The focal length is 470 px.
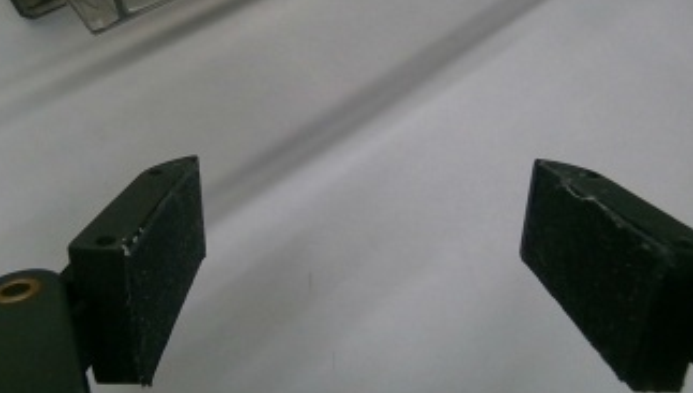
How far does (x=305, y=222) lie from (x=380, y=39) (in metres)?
0.086

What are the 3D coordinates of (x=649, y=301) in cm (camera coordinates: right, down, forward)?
(4.5, 1.6, 7.2)

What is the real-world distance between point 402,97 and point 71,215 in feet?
0.400

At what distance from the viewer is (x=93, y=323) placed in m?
0.068

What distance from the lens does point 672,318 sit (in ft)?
0.238

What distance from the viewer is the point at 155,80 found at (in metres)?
0.163

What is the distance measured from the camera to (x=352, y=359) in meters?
0.138

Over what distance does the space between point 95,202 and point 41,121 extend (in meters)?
0.037

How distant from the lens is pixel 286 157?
160 millimetres

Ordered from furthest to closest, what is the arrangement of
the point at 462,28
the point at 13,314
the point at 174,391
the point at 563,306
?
the point at 462,28
the point at 174,391
the point at 563,306
the point at 13,314

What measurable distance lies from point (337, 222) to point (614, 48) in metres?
0.154

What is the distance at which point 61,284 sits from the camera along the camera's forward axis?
0.217ft

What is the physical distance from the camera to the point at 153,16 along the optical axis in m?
0.174

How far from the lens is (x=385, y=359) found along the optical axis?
0.140m

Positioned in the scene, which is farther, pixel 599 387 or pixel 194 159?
pixel 599 387

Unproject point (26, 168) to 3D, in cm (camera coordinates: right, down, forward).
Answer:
(-10.2, -0.9, 14.2)

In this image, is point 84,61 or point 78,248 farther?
point 84,61

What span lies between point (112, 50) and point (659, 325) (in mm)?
178

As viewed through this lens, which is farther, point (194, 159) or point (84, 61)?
point (84, 61)

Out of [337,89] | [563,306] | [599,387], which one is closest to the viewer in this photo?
[563,306]

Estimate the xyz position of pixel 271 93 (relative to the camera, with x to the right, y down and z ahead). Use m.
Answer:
(-0.028, -0.038, 0.170)

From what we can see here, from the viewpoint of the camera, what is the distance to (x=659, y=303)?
0.072 meters

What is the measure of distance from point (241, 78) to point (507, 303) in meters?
0.121
